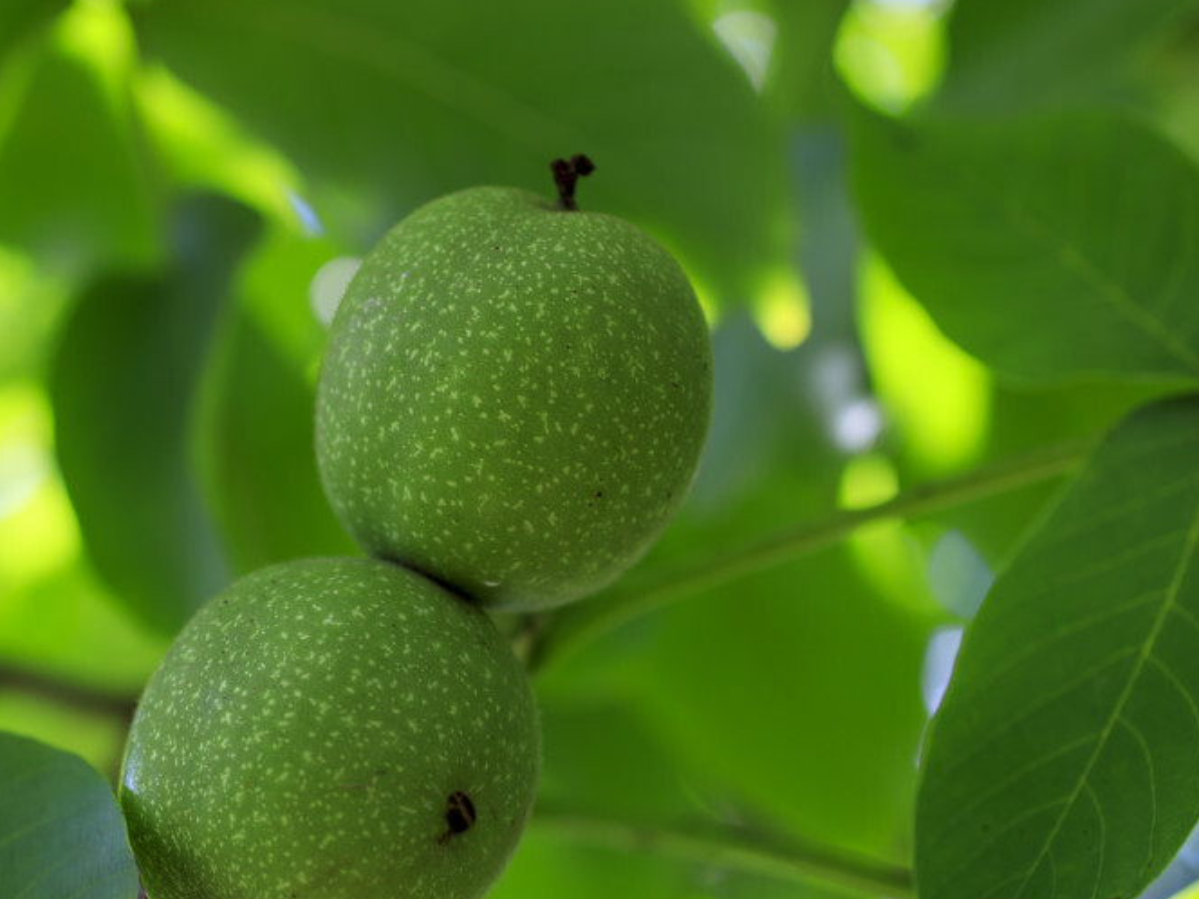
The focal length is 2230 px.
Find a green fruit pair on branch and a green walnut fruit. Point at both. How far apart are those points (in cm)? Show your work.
Green fruit pair on branch: at (399, 650), depth ≈ 22.5 cm
Green walnut fruit: at (511, 396), depth ≈ 23.1 cm
Difference across the image ≈ 2.8 cm
Depth difference = 23.1 - 22.5 = 0.6 cm
Distance = √(difference across the image² + depth difference²) = √(2.8² + 0.6²) = 2.9 cm
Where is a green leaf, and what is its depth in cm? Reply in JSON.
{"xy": [1124, 676], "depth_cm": 23.7}
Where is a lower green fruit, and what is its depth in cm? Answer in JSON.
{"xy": [331, 768], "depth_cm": 21.7}
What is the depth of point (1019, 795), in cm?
23.0
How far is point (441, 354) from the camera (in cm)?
23.3
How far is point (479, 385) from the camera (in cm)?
23.1
